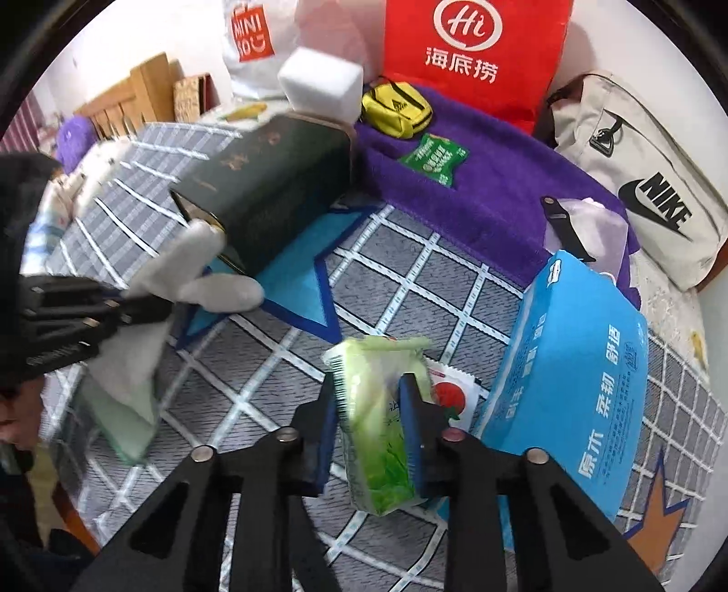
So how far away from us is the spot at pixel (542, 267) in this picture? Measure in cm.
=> approx. 15.9 centimetres
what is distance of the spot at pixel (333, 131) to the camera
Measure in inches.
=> approx. 6.6 inches
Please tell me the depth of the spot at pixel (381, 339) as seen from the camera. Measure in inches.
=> approx. 4.8 inches
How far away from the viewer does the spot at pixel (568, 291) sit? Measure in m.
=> approx. 0.119 metres
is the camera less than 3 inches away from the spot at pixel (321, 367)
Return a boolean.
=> false
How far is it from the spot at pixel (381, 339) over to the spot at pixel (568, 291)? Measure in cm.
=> approx. 10.1 centimetres
